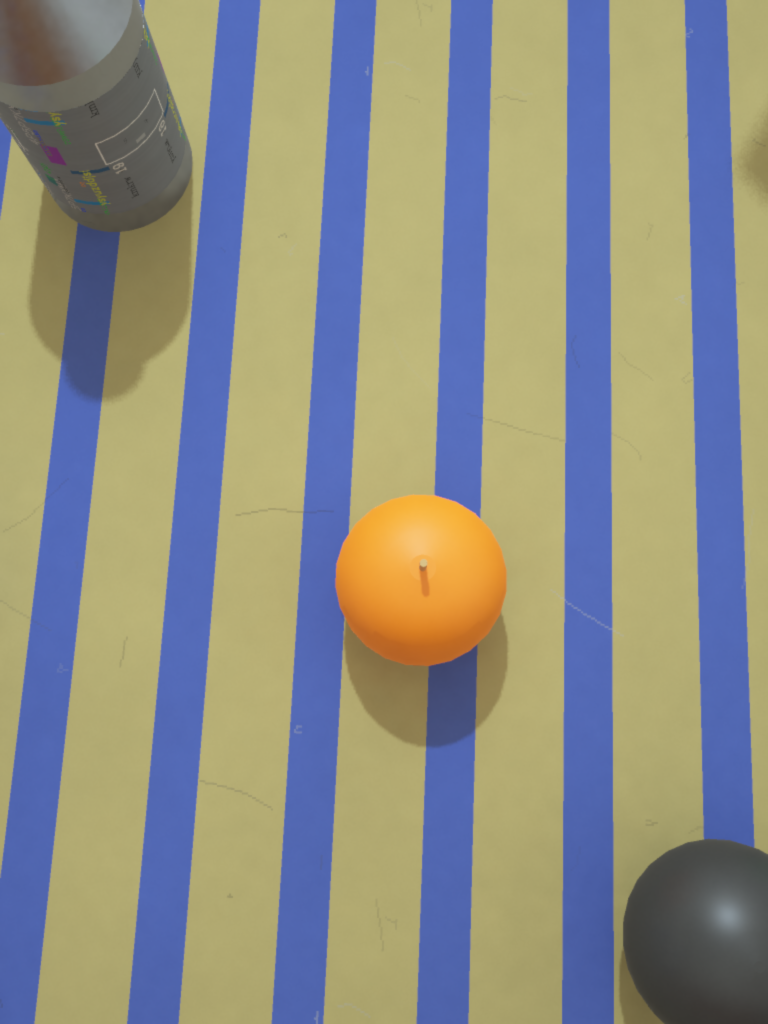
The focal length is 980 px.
> Find the distance between the spot at (x=674, y=989) and the camera. Use a full sentence.
In this image, the depth of the spot at (x=674, y=989) is roughly 30.0 centimetres.
> Which one is less deep in the scene, the spot at (x=519, y=204) or the spot at (x=627, y=997)? Use a full sentence.
Of the spot at (x=519, y=204) and the spot at (x=627, y=997), the shallower in depth is the spot at (x=627, y=997).
> Estimate the distance from the camera to the spot at (x=0, y=129). Use a full sentence.
The depth of the spot at (x=0, y=129) is 42.4 centimetres.
